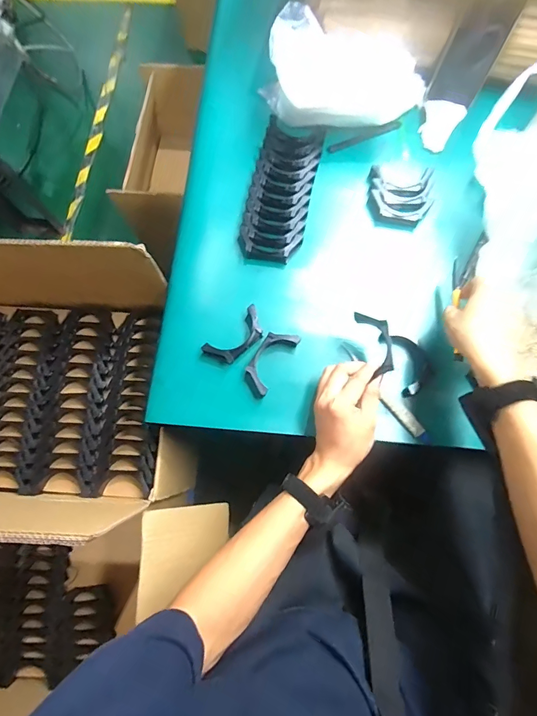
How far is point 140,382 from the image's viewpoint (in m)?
0.625

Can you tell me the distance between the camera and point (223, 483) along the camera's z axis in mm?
943

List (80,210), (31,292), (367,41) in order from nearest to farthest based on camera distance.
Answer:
1. (367,41)
2. (31,292)
3. (80,210)

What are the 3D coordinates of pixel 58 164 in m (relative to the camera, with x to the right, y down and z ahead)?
(-0.765, -0.705, 1.406)

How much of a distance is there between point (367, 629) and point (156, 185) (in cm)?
123.9

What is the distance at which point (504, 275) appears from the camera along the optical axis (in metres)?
0.530

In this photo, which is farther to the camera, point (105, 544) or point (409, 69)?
point (105, 544)

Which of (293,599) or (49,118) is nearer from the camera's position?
(293,599)

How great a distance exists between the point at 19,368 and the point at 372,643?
65.1 cm

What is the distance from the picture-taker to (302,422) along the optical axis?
50.6cm

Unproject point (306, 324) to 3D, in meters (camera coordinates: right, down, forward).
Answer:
(0.054, -0.048, 0.543)

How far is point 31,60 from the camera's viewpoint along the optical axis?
133.3cm

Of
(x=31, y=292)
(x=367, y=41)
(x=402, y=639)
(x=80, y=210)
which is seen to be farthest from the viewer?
(x=80, y=210)

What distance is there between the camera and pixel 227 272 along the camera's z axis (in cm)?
55.1

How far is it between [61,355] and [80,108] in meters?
1.487

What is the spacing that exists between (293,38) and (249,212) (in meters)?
0.221

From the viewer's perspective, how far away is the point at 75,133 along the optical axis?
1463 mm

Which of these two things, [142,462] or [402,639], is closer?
[402,639]

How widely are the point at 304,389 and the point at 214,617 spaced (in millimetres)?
275

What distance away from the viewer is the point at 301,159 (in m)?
0.584

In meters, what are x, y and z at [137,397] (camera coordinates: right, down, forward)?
(-0.211, 0.064, 0.622)

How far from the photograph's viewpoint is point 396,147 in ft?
2.010

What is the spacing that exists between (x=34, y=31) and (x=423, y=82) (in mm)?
1647
